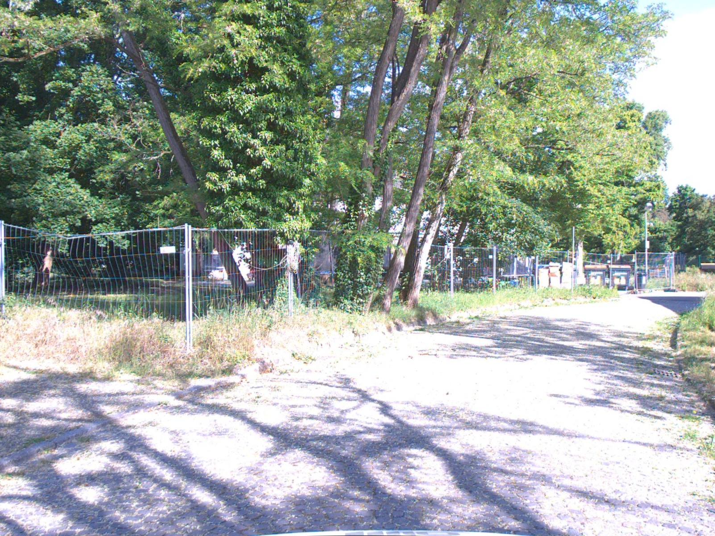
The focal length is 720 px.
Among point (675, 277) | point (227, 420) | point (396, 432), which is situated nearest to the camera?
point (396, 432)

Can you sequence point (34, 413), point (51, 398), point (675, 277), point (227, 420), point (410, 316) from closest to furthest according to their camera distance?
1. point (227, 420)
2. point (34, 413)
3. point (51, 398)
4. point (410, 316)
5. point (675, 277)

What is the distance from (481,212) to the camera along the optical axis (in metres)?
27.3

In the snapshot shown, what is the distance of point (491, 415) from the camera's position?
24.5ft

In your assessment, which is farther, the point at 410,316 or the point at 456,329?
the point at 410,316

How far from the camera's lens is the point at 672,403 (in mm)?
8405

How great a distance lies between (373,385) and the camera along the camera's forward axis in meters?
9.10

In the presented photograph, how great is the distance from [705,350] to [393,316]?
22.6ft

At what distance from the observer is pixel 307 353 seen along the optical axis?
1198 centimetres

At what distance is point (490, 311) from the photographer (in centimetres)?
2222

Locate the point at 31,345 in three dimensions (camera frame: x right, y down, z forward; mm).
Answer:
(-5096, 1166, 11343)

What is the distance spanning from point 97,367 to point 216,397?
254 centimetres

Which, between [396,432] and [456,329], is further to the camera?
[456,329]

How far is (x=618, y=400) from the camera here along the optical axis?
835cm

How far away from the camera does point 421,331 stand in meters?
16.3

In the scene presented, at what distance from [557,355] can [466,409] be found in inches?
197

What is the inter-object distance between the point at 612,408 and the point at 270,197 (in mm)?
7609

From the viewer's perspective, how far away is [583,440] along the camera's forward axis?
21.4 feet

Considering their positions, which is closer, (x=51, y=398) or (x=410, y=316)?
(x=51, y=398)

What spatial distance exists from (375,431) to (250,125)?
25.7ft

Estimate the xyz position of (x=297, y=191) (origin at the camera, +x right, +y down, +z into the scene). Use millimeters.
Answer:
(-1112, -1366, 13492)

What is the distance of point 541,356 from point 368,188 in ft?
16.7

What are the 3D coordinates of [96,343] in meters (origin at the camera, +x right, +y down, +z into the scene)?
(-3.98, 1.09, 11.04)
